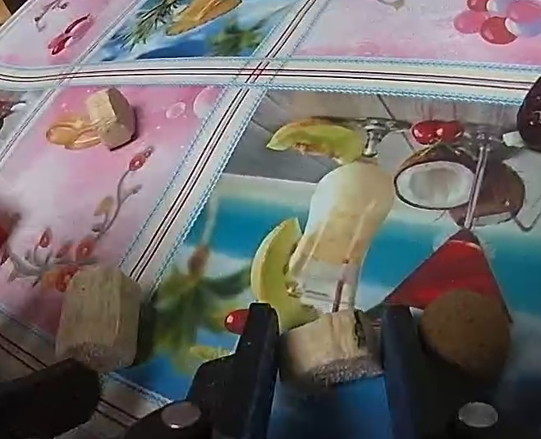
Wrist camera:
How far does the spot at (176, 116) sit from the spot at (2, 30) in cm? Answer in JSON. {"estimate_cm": 27.1}
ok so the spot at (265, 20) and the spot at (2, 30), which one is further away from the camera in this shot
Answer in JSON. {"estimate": "spot at (2, 30)"}
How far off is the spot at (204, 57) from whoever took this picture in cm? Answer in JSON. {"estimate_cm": 24.1}
